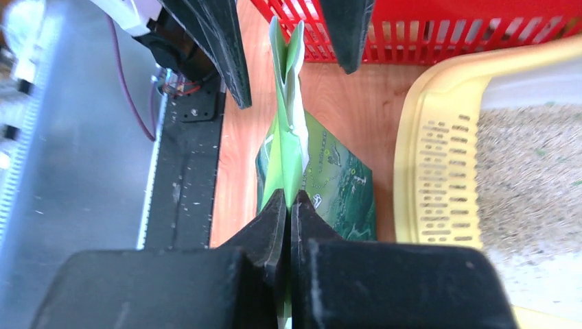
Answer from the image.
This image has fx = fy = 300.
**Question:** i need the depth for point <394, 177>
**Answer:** 12.1 in

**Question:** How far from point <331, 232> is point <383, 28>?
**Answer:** 12.7 in

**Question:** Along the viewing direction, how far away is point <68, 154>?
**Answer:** 22.9 in

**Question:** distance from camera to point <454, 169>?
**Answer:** 11.3 in

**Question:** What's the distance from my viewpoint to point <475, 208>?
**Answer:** 11.0 in

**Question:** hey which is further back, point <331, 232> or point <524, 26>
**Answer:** point <524, 26>

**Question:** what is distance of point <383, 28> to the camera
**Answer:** 13.4 in

